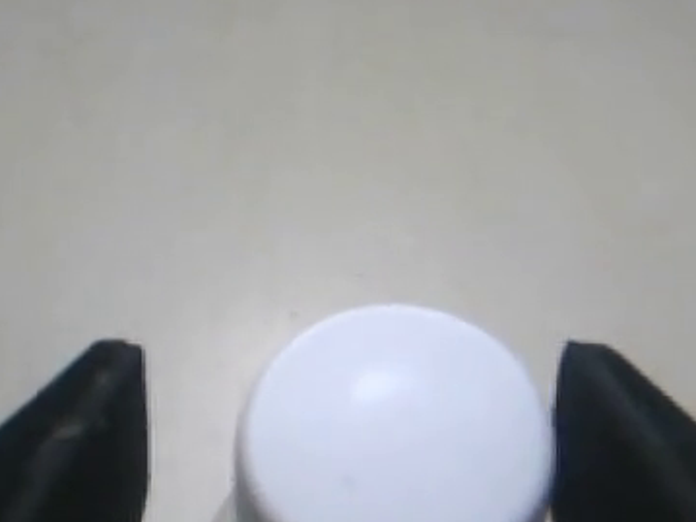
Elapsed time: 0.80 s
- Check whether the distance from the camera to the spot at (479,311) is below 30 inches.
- Yes
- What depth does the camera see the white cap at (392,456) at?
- About 4.6 inches
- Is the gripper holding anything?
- A smooth white rounded object sits between the dark fingers, but it's unclear whether they are gripping it.
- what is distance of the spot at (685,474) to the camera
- About 3.5 inches
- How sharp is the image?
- The image is quite blurry, with soft edges and little fine detail.
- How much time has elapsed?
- 0.80 s
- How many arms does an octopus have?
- An octopus has eight arms.
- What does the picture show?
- A smooth, white, round-topped object sits between two dark gripper fingers against a plain greyish-beige surface.
